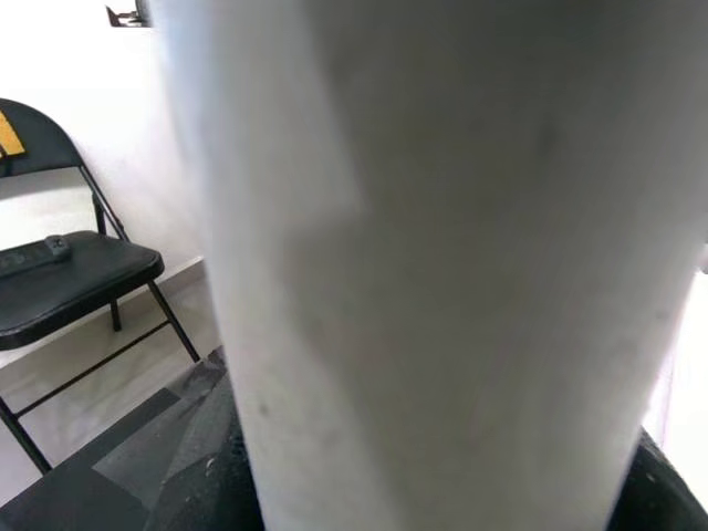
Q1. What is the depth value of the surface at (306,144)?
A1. 4 centimeters.

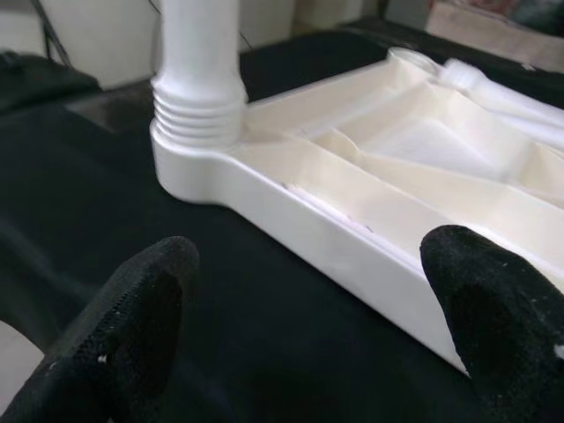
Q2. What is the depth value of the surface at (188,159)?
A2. 19 centimeters.

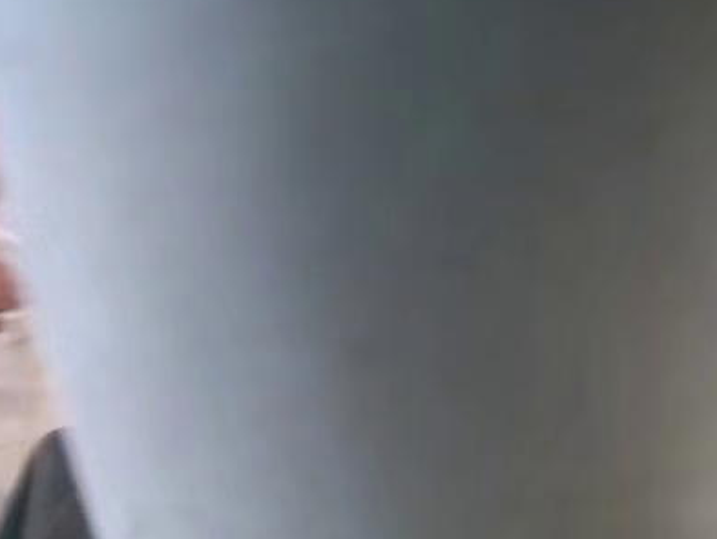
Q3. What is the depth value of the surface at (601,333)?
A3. 5 centimeters.

